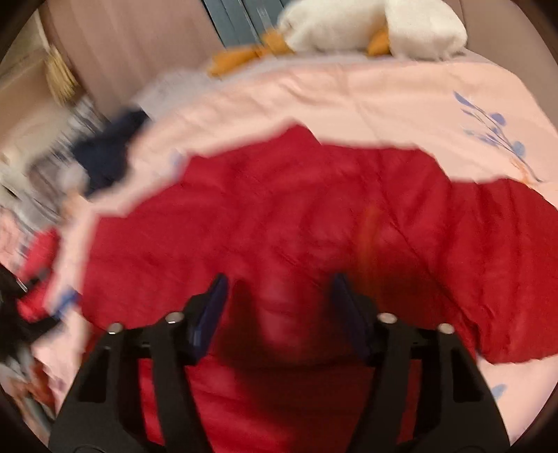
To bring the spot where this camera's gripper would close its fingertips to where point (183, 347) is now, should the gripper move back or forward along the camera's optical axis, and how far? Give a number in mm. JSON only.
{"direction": "back", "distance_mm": 67}

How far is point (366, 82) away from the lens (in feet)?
0.90

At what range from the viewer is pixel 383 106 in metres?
0.26

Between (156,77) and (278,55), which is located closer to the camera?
(278,55)

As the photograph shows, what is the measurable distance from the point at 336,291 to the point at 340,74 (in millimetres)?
337

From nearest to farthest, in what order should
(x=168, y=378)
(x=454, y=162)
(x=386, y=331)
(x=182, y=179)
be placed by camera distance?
(x=168, y=378), (x=386, y=331), (x=454, y=162), (x=182, y=179)

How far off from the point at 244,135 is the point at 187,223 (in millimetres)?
198

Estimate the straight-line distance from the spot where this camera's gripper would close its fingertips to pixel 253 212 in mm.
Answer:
76

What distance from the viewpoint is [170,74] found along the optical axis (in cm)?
84.8

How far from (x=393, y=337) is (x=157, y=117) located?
70.0 cm

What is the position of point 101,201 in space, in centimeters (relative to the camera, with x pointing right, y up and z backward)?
(-49.2, 5.6, -44.2)

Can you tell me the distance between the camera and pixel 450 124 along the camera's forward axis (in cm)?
20.2

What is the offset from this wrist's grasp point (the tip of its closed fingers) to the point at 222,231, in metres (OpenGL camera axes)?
(-0.051, 0.028, -0.056)

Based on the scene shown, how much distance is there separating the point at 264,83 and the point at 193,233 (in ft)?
0.92

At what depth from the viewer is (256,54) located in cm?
52.8

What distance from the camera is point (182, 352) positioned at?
0.06m

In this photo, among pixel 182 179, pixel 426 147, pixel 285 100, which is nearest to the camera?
pixel 426 147

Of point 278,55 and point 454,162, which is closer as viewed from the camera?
point 454,162

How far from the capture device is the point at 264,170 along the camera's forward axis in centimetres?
21.2

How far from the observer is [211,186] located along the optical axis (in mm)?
230

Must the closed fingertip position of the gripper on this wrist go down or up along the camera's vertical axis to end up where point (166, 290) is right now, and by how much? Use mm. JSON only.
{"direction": "down", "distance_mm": 24}

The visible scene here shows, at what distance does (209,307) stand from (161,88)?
1157mm

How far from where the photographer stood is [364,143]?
232 mm

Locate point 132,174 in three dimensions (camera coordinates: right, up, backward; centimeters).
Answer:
(-37.4, 12.2, -44.3)

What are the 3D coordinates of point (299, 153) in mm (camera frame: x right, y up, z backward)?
(20, 69, -210)

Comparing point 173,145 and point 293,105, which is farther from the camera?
point 173,145

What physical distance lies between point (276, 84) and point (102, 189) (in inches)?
19.07
